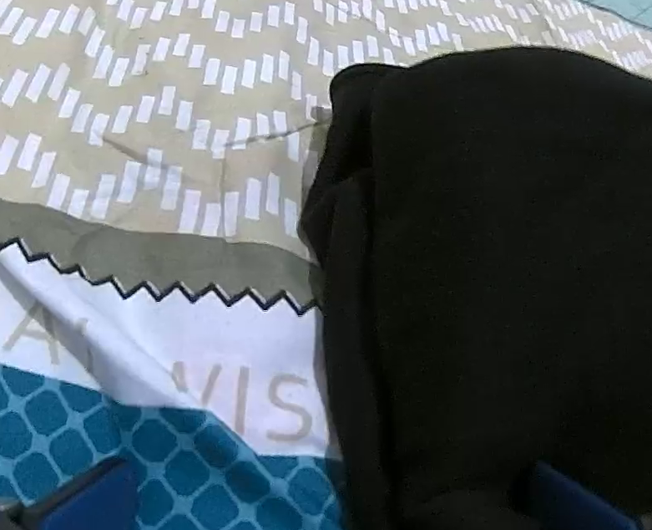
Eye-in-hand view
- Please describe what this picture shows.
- A folded black cloth item lies on a multicoloured patterned fabric, with the blue tips of a gripper visible at the bottom edge.
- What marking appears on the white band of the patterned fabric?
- Large beige capital letters are printed on it.
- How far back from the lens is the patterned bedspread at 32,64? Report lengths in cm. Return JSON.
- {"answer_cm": 18.5}
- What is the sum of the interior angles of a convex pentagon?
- The interior angles of a convex pentagon sum to 540 degrees.
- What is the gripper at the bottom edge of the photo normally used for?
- Grasping and holding objects
